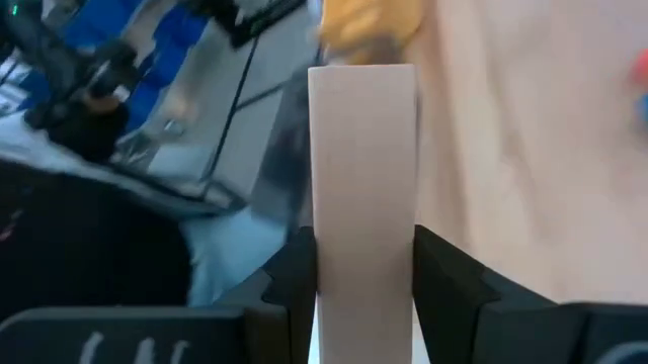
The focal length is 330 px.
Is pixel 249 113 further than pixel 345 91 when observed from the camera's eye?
Yes

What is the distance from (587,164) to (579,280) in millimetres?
85

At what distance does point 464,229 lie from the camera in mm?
265

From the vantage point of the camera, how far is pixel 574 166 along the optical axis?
0.239m

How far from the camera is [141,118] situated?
9.583 ft

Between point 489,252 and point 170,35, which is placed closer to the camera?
point 489,252

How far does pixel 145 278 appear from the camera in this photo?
569 mm

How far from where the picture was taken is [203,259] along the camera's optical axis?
2.218 feet

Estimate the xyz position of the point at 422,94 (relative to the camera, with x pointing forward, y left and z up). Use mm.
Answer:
(360, -108, 99)

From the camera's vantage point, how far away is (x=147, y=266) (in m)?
0.581

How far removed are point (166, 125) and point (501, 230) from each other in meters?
3.122

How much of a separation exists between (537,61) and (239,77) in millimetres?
2699

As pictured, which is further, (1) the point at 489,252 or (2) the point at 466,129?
(2) the point at 466,129

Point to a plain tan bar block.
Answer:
[361,152]

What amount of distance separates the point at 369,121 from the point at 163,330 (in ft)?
0.250

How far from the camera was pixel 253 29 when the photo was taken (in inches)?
27.95

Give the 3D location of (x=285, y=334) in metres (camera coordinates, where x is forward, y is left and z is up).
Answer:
(0.062, 0.007, -0.028)

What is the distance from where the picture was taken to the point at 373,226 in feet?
0.319
